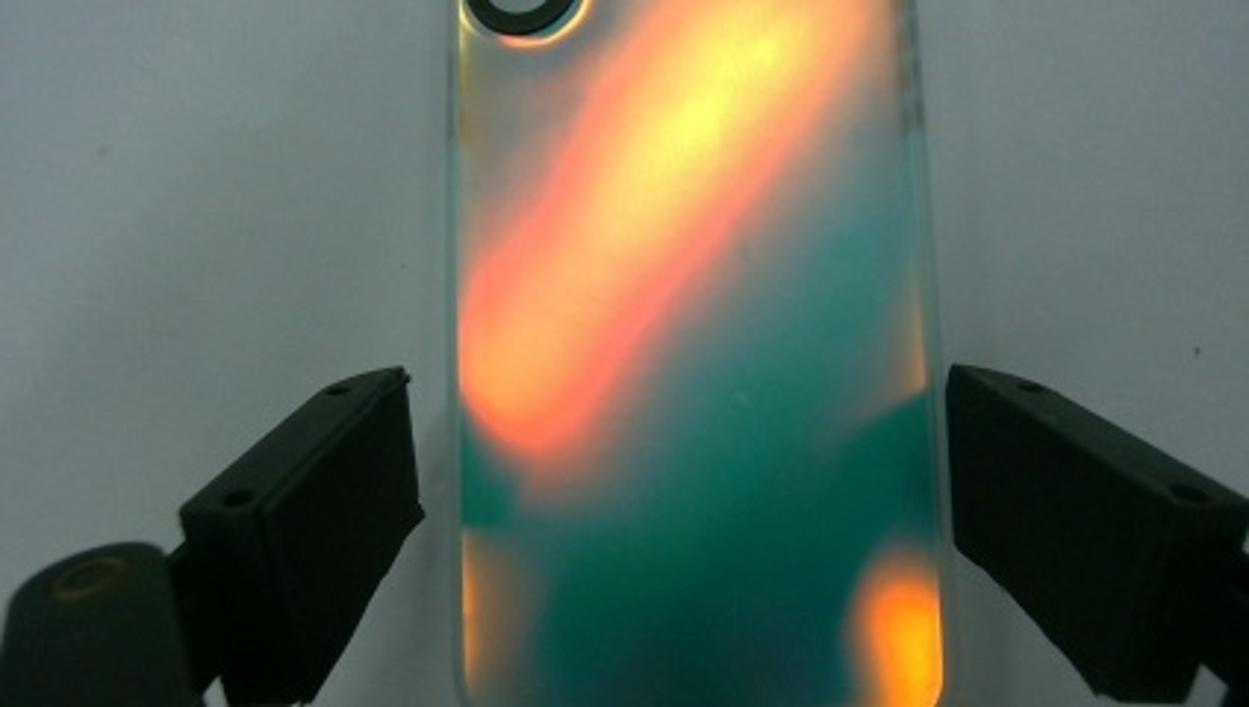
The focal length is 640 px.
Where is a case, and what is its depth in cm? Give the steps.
Pixel: (693, 366)
Edges: (457, 356), (931, 350)
Apparent span = sqrt((931 - 457)^2 + (356 - 350)^2) = 474 px
Physical span ≈ 8.0 cm
Distance from the camera = focal length * physical span / apparent span = 640 * 8.0 / 474 = 10.8 cm
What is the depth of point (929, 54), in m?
0.110
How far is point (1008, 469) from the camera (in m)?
0.075
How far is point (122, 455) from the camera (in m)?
0.116
